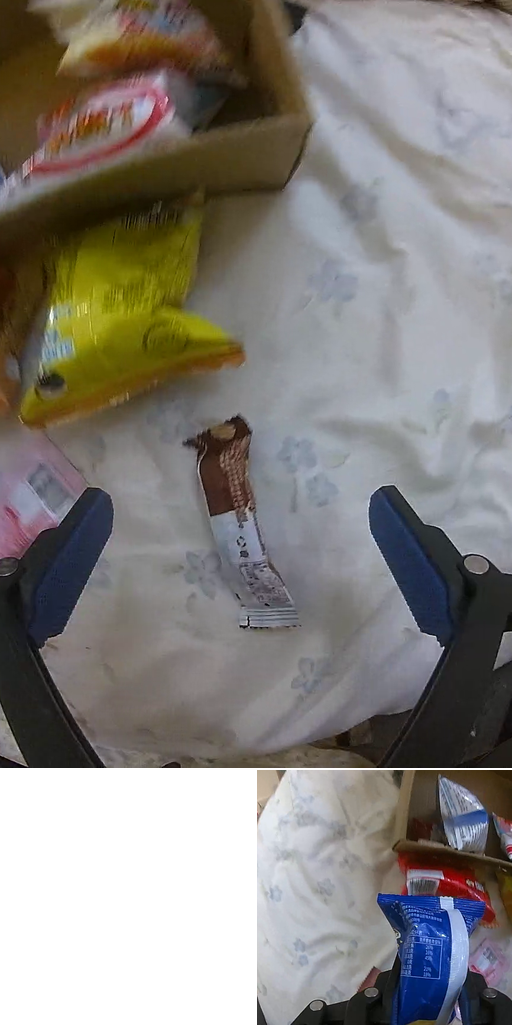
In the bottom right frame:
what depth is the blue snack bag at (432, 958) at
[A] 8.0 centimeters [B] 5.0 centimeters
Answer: [A] 8.0 centimeters
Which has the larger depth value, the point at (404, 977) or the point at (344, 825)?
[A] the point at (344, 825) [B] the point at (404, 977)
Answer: [A] the point at (344, 825)
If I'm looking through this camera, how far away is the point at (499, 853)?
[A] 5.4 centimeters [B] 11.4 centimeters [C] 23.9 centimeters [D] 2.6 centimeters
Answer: [C] 23.9 centimeters
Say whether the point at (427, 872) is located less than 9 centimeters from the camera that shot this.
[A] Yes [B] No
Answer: [B] No
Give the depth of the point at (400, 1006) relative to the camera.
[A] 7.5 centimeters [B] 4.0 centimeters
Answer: [A] 7.5 centimeters
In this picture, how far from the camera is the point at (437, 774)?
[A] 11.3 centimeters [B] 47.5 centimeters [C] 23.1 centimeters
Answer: [C] 23.1 centimeters
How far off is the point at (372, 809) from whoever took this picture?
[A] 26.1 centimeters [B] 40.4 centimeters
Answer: [A] 26.1 centimeters
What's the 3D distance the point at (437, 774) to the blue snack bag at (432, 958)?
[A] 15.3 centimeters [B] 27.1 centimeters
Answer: [B] 27.1 centimeters
